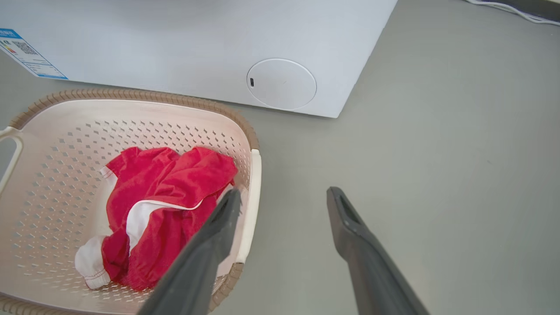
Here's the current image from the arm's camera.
1. how much farther is the point at [456, 224] compared to the basket at [65, 174]
2.6 inches.
2. Quick one: depth of the point at [420, 89]?
16.2 inches.
3. What distance separates the point at [456, 175] from the camera?
14.1 inches.
